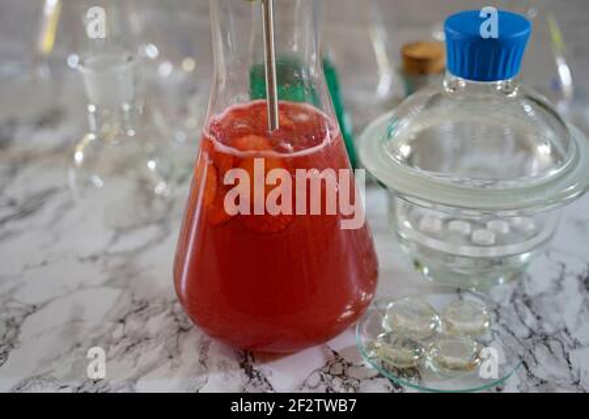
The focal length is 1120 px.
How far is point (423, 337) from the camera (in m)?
0.638
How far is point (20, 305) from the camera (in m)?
0.675
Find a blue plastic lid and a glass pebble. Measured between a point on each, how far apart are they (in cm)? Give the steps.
Blue plastic lid: at (486, 45), depth: about 61.5 cm
Glass pebble: at (454, 355), depth: about 62.3 cm
Offset across the image: about 17.2 cm
Depth offset = 62.3 - 61.5 = 0.8 cm
Straight-line distance = sqrt(offset across the image^2 + depth offset^2) = sqrt(17.2^2 + 0.8^2) = 17.2 cm
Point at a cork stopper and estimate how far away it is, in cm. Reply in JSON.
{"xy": [424, 58], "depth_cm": 81.6}
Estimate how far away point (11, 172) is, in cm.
82.2
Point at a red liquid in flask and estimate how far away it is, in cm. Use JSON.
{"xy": [266, 248], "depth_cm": 58.5}
